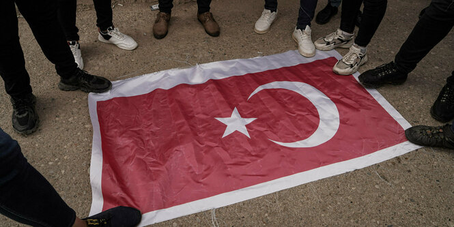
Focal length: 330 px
From where the camera sits, does the hiking boot at pixel <84, 82> lie nearer than the brown leather boot at pixel <161, 25>? Reply YES or NO.

YES.

Give the depth of the sneaker with white sole at pixel <334, 41> relative to the camera. Answer in m. Leave out the unit.

2.10

From where the camera sits, does point <194, 172> lie nearer than point <211, 93>? Reply YES or NO.

YES.

I need to know if point <393, 112> is closer than 1 metre to the camera. Reply YES or NO.

NO.

Depth reading at point <61, 180>? Answer in m. Leave out the unit.

1.48

